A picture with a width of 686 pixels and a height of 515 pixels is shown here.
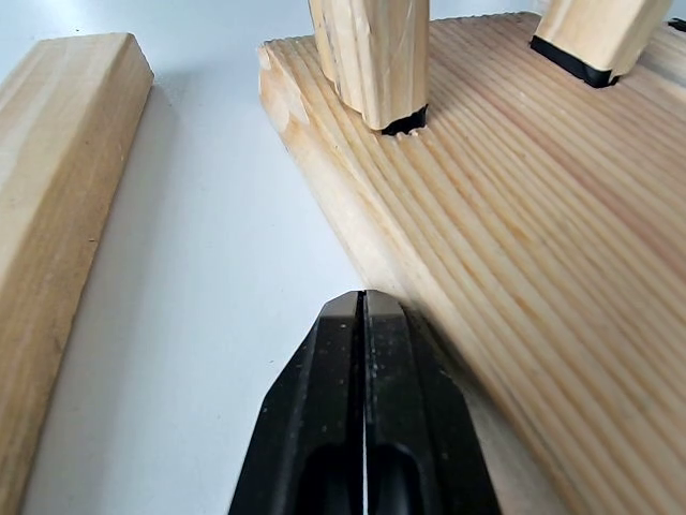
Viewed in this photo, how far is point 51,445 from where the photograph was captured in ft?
0.252

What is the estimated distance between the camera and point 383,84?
0.093 metres

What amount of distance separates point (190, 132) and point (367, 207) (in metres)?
0.094

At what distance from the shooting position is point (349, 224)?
10.5cm

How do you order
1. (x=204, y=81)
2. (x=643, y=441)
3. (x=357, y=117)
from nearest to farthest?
(x=643, y=441)
(x=357, y=117)
(x=204, y=81)

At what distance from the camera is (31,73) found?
11.9cm

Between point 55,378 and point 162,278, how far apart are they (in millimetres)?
36

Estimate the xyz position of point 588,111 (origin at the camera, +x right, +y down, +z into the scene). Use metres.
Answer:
(0.085, -0.061, 0.118)

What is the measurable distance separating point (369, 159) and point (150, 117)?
0.352 ft

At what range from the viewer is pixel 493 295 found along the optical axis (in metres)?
0.079

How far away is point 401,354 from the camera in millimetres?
71

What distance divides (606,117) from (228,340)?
0.488 feet

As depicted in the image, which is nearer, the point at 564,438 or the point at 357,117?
the point at 564,438

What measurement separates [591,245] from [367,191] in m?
0.063

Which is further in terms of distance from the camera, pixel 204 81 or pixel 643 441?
pixel 204 81

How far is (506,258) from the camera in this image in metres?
0.085

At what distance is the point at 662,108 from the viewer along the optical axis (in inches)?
4.78

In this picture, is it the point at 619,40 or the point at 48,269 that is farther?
the point at 619,40

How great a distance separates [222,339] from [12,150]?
3.44 inches

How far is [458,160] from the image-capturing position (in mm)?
102

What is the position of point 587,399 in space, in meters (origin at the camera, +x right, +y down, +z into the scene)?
(0.048, 0.025, 0.068)

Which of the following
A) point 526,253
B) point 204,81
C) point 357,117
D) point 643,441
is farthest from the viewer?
point 204,81

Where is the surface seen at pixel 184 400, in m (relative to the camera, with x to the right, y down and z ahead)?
(-0.043, 0.031, 0.083)
